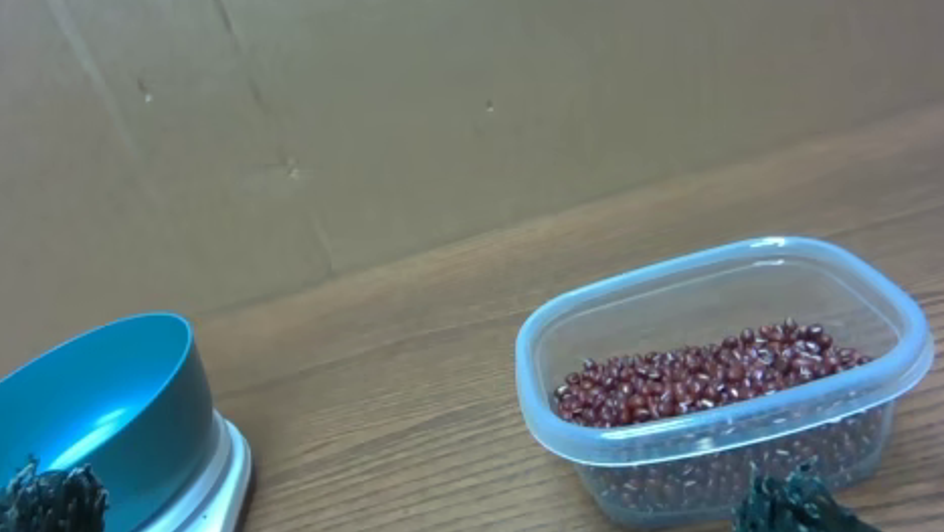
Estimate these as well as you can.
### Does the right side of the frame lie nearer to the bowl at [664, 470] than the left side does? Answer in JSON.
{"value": "yes"}

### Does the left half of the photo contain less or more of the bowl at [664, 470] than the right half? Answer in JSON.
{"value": "less"}

